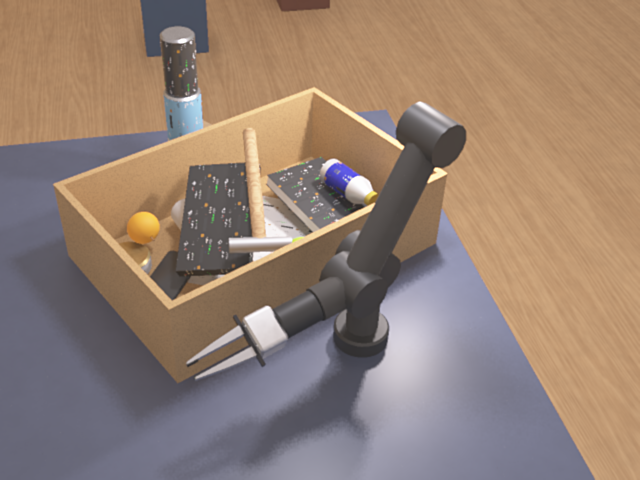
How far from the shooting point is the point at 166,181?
5.324 ft

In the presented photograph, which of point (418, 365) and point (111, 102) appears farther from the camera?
point (111, 102)

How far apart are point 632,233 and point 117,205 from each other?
185.5 centimetres

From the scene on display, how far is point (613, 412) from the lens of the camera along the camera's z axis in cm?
216.0

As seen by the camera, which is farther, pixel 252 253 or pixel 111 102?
pixel 111 102

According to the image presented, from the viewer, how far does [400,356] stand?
4.615 feet

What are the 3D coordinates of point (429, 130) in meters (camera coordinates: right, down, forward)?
(0.161, -0.161, 1.208)

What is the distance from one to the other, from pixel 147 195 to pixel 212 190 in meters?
0.149

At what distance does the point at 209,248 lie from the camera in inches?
58.69

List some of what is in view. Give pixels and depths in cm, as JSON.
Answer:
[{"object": "bottle", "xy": [347, 183], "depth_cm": 161.2}, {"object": "hammer", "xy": [255, 206], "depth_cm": 148.1}]

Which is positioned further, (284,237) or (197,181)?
(197,181)

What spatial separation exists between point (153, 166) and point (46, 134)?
1693 mm

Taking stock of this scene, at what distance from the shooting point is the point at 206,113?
3.249m

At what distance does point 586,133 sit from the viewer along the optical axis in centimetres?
322.5

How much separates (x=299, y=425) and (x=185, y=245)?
1.357 feet

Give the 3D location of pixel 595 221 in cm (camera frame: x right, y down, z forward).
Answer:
(93.8, -6.3, 279.1)

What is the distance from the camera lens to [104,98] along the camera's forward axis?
331.3 cm

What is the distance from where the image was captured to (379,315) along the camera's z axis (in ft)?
4.698
